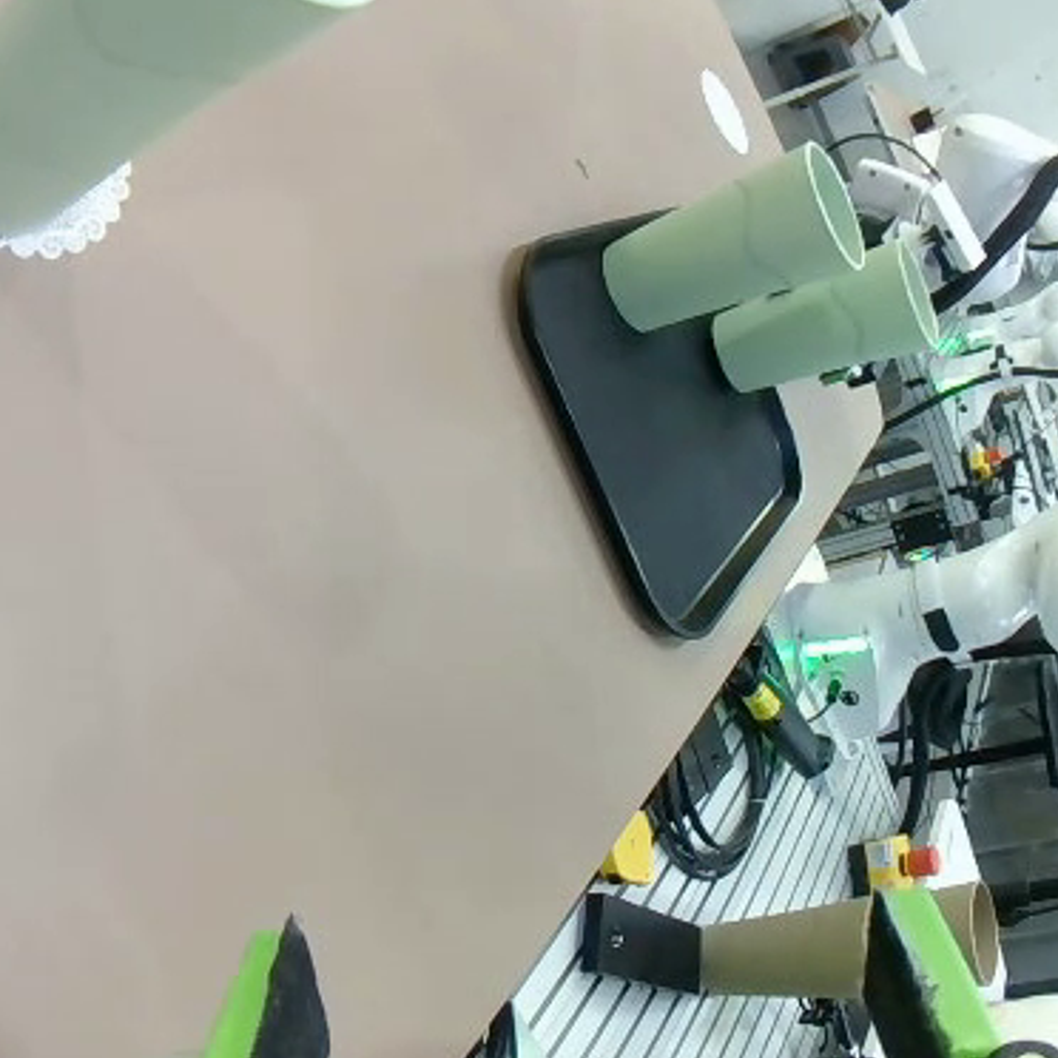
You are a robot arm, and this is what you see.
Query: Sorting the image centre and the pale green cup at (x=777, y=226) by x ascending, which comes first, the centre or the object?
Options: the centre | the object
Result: the centre
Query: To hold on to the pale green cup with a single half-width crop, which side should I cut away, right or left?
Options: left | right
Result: left
